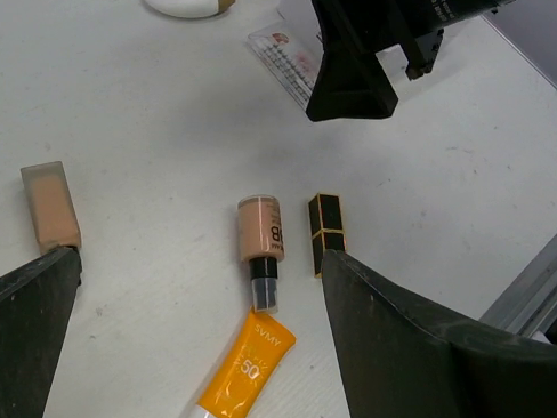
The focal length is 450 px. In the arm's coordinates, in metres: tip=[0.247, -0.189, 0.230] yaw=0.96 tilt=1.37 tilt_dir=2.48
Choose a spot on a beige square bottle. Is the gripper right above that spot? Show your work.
Beige square bottle: pixel (259, 210)
Going straight down, the gripper lands at: (136, 360)
Error right in the image ≈ 0.088 m
Error up in the image ≈ 0.118 m
Image right, in the arm's axes = (cos(yaw), sin(yaw)) = (cos(0.96), sin(0.96)) = (0.574, 0.819)
Image up, in the arm's axes = (-sin(yaw), cos(yaw)) = (-0.819, 0.574)
Move = error right × image right + error up × image up = 0.088 × (0.574, 0.819) + 0.118 × (-0.819, 0.574) = (-0.046, 0.140) m
New position = tip + move = (0.247, -0.189) + (-0.046, 0.140) = (0.201, -0.049) m
Length of the move = √((-0.046)² + 0.140²) = 0.147 m
Lined up (within 0.02 m)? 0.147 ≥ 0.02, so no
